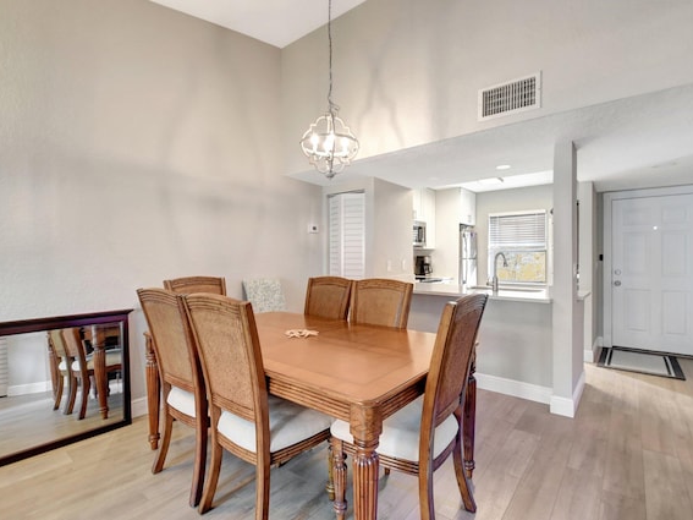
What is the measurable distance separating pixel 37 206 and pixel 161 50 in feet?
5.36

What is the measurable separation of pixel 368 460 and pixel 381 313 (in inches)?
51.1

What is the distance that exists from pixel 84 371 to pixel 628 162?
501 cm

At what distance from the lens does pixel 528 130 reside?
250cm

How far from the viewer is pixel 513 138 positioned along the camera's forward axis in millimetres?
2677

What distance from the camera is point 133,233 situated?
9.38 ft

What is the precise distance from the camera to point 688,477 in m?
1.98

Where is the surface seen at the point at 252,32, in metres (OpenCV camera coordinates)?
(-0.95, -2.30, 3.57)

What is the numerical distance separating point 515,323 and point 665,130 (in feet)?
5.94

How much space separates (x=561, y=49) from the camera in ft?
7.14

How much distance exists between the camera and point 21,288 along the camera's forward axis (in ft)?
7.82

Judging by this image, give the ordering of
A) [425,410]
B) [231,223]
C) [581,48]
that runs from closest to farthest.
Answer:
[425,410] < [581,48] < [231,223]

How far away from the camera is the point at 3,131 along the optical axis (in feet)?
7.60

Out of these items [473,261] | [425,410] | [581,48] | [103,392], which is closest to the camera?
[425,410]

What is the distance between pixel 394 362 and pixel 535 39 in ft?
7.33

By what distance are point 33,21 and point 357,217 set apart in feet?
10.2

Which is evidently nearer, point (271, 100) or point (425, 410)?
point (425, 410)

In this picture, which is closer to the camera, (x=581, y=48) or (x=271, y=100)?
(x=581, y=48)

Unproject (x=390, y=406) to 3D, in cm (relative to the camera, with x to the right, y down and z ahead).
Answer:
(16, 55, 131)

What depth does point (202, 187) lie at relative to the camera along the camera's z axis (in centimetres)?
327

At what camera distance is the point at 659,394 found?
10.3ft

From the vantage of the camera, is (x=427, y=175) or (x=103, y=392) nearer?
(x=103, y=392)

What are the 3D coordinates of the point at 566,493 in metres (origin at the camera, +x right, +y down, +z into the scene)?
(1.16, 1.23, 1.85)
